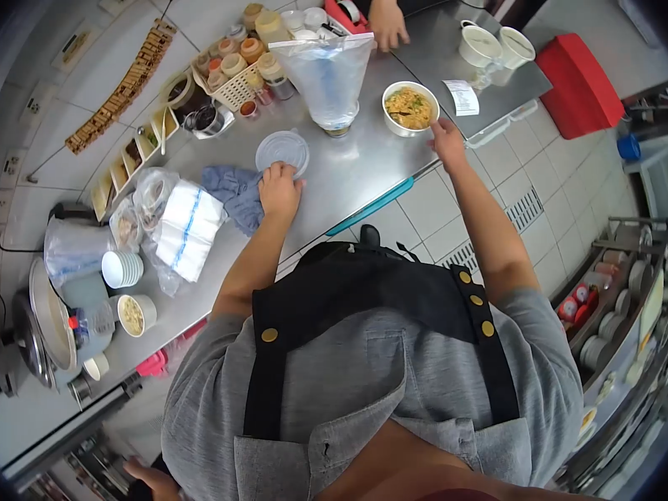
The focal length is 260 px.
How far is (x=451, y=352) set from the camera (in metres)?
0.185

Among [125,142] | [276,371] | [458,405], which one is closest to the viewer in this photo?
[458,405]

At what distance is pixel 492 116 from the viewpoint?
582 mm

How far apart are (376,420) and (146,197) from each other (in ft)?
2.383

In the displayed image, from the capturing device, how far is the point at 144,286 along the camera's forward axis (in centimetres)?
66.2

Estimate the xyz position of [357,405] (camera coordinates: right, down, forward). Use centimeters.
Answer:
(1.7, 10.8, 15.6)

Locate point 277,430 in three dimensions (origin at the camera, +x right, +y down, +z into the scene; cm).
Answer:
(-3.9, 12.6, 14.4)

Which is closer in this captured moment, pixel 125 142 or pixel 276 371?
pixel 276 371

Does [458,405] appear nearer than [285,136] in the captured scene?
Yes

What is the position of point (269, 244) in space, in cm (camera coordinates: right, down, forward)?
(-11.9, -1.1, 46.4)

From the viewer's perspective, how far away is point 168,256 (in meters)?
0.636

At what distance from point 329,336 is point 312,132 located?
2.013 feet

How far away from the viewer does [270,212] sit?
20.35 inches

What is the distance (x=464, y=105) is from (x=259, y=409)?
30.04 inches

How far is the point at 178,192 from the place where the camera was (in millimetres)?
582

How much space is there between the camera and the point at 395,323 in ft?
0.720

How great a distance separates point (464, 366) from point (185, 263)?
2.318 ft

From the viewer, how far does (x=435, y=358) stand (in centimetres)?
18.1

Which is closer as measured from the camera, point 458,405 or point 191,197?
point 458,405

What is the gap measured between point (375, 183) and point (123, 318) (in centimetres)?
87.7

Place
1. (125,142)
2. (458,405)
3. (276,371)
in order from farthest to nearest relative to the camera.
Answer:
1. (125,142)
2. (276,371)
3. (458,405)

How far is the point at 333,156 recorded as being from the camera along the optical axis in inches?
25.90

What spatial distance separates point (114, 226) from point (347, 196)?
2.477 ft
